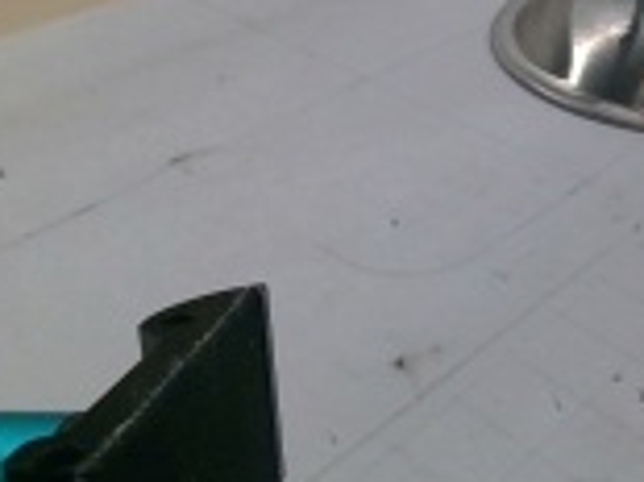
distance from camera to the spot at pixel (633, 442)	0.19 m
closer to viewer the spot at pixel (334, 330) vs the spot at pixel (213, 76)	the spot at pixel (334, 330)
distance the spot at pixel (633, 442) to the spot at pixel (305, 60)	0.21 m
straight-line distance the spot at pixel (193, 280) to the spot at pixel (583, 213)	0.11 m
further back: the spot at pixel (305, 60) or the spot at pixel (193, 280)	the spot at pixel (305, 60)
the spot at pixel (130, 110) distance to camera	0.34 m
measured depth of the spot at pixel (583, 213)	0.26 m
